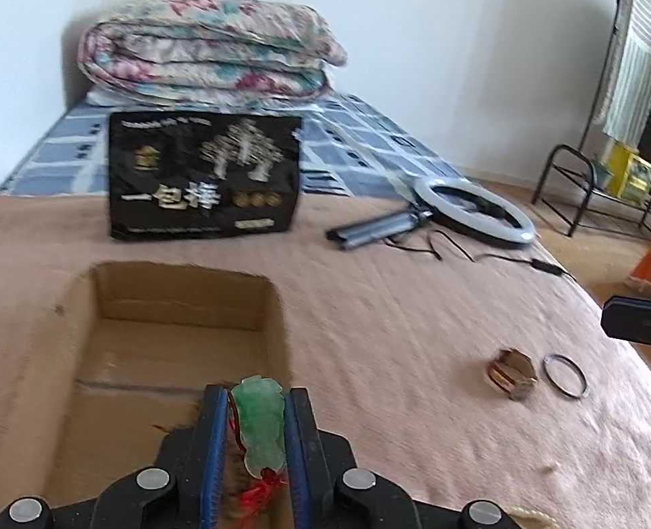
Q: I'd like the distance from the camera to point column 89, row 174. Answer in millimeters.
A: 603 millimeters or so.
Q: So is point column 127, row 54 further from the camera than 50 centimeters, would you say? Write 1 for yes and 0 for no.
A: 1
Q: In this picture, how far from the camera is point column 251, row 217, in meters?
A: 0.500 meters from the camera.
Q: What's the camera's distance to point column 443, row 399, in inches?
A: I'd estimate 14.2 inches.
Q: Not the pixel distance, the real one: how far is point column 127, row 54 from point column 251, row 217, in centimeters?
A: Around 74.9 centimeters.
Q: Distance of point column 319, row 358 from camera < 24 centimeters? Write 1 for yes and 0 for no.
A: 0
